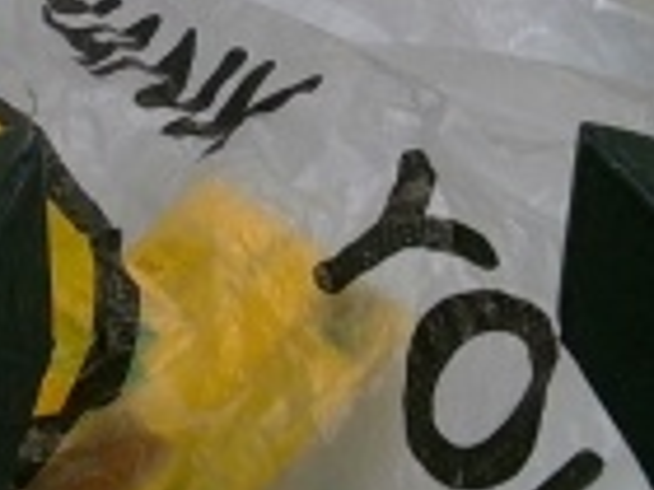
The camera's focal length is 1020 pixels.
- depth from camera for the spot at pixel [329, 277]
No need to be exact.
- 6 in.
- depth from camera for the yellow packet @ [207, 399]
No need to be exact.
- 5 in.
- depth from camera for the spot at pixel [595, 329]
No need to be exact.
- 4 in.
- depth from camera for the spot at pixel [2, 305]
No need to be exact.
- 3 in.
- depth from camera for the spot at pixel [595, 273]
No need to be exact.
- 4 in.
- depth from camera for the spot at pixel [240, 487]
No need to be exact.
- 5 in.
